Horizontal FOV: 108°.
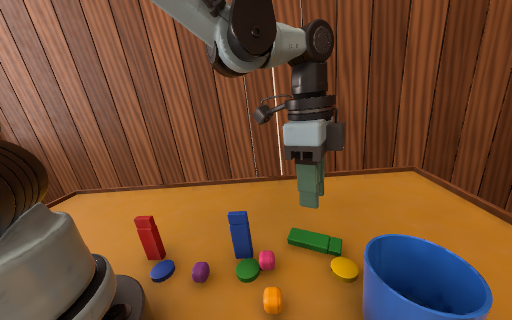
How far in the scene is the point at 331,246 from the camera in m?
0.299

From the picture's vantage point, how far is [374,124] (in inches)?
46.13

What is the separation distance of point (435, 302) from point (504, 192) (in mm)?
1756

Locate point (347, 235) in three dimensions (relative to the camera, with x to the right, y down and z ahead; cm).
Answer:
(16.2, 13.4, 33.4)

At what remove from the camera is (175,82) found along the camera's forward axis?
120.6cm

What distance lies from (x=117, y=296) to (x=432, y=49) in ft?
5.153

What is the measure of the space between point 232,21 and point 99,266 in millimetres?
273

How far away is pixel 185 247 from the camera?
0.355m

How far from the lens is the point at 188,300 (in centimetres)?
25.7

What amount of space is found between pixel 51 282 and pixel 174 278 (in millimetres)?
175

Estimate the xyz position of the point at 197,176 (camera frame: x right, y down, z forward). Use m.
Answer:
(-0.437, 0.123, 1.409)

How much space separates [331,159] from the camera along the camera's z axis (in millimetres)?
1269

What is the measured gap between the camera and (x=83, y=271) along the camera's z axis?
6.75 inches

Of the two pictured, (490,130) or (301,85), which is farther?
(490,130)

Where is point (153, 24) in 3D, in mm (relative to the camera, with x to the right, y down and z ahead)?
(-604, -799, 1112)

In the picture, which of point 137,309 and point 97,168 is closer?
point 137,309

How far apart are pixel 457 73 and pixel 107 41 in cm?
205.4

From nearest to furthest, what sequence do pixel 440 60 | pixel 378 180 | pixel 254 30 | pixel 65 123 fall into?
pixel 254 30
pixel 378 180
pixel 440 60
pixel 65 123

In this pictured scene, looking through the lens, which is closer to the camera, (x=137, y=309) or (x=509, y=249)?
(x=137, y=309)

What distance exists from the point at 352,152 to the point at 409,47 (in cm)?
63.5

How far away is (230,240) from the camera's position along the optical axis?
0.359m

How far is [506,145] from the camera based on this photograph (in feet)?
3.731

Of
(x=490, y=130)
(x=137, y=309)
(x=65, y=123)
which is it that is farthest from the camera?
(x=65, y=123)
